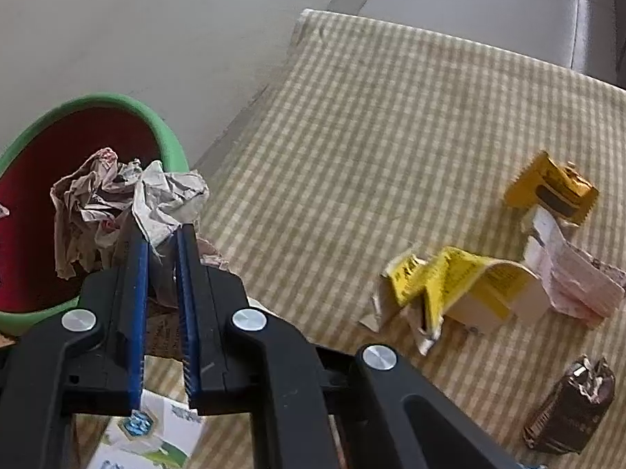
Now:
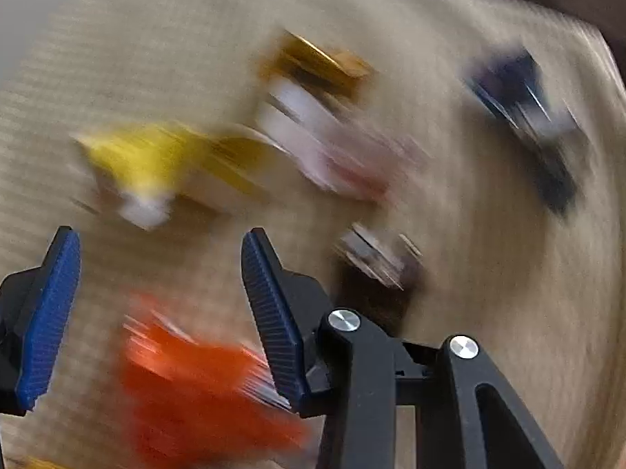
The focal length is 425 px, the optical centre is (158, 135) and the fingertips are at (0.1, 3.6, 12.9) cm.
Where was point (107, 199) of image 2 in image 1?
[396, 324]
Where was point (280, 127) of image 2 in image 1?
[534, 253]
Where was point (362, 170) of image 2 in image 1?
[585, 296]
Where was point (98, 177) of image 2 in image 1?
[394, 302]
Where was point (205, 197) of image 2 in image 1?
[463, 318]
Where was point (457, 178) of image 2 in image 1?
out of view
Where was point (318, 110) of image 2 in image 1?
[558, 235]
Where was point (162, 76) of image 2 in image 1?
[410, 173]
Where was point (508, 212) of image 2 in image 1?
out of view
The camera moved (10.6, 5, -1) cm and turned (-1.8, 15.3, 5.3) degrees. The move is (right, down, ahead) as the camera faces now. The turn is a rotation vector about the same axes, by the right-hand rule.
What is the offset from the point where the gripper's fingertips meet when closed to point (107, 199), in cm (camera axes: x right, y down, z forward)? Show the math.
In image 1: (396, 324)
Lens distortion: too large to triangulate
Depth ≈ 21.3 cm
Right of the camera = (x - centre x) × depth / focal length = (107 - 158) × 21.3 / 425 = -2.6 cm
Down from the camera = (y - centre y) × depth / focal length = (199 - 135) × 21.3 / 425 = 3.2 cm
Offset = (right, down, depth) - fingertips = (-2.6, 3.2, 21.3) - (0.1, 3.6, 12.9) = (-2.7, -0.4, 8.4) cm
Would the fingertips close on that exact spot? no
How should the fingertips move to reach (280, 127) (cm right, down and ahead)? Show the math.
In image 1: (534, 253)
Lens distortion: too large to triangulate
Depth ≈ 24.0 cm
Right of the camera ≈ 7.1 cm
Down from the camera ≈ -0.5 cm
Offset = (right, down, depth) - fingertips = (7.1, -0.5, 24.0) - (0.1, 3.6, 12.9) = (7.0, -4.1, 11.1) cm
Would the fingertips close on that exact spot? no
